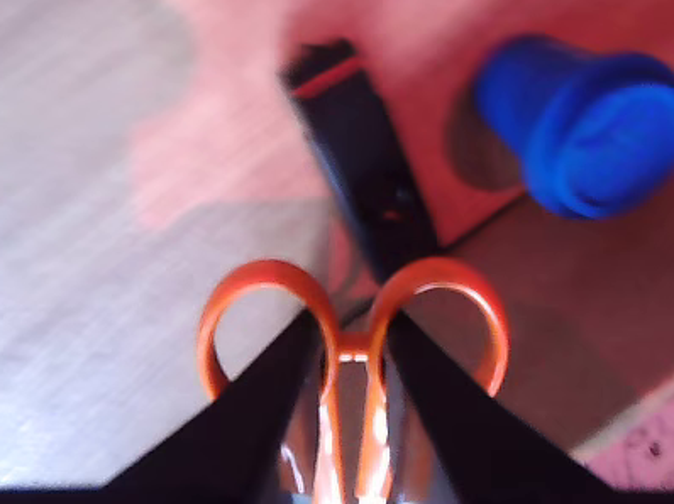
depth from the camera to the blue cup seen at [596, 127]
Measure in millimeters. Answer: Roughly 155 millimeters.
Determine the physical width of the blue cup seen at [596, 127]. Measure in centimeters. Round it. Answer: Roughly 3 centimeters.
